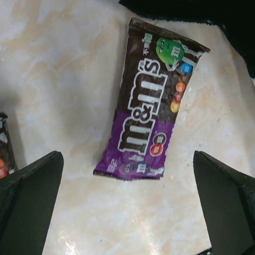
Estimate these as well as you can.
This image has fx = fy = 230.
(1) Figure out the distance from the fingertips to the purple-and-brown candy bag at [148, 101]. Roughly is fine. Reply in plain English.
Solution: My estimate: 5 cm.
